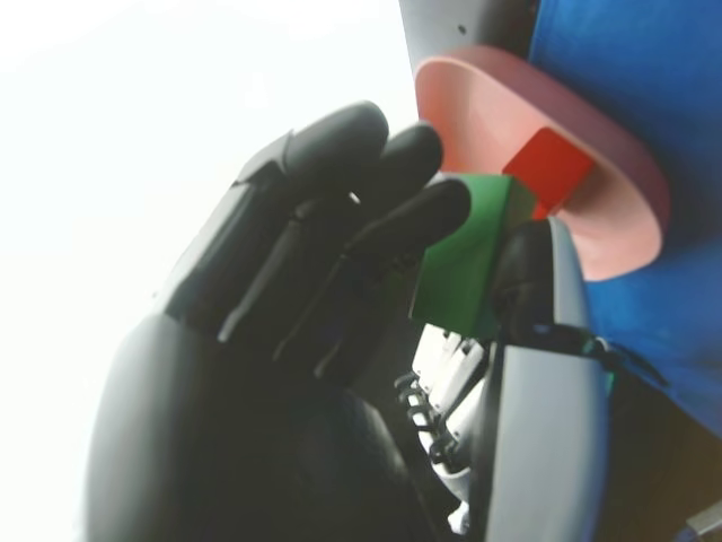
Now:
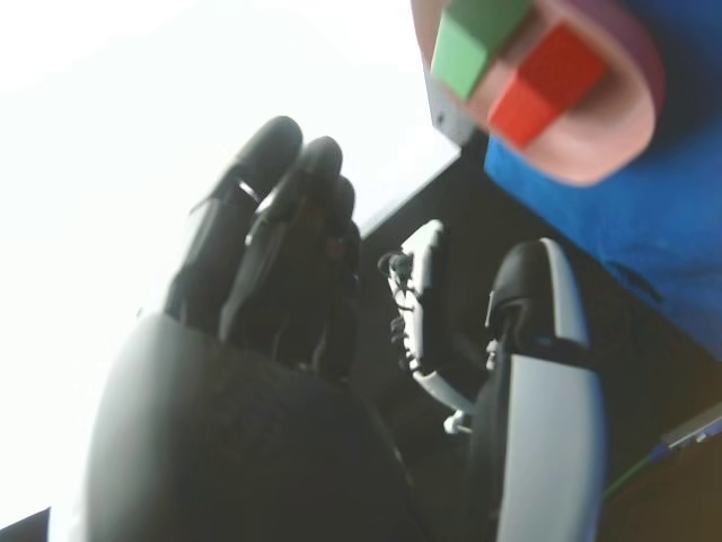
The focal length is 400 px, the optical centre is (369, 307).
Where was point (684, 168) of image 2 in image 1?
[689, 271]
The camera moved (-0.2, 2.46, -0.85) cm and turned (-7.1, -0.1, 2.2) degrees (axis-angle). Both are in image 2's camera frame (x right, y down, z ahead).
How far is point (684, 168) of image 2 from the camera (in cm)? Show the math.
Same point in image 1: (689, 271)
Lens distortion: too large to triangulate
Depth by eye ≈ 20.1 cm
